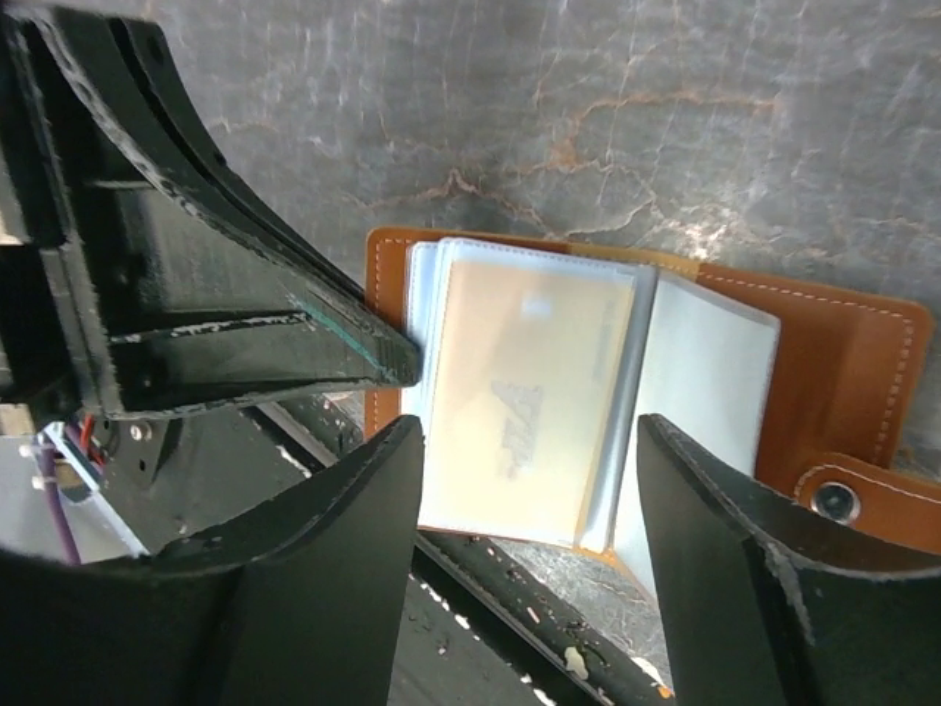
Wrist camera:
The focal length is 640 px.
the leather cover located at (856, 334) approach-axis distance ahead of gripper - 2.2 centimetres.
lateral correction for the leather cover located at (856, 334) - Right.
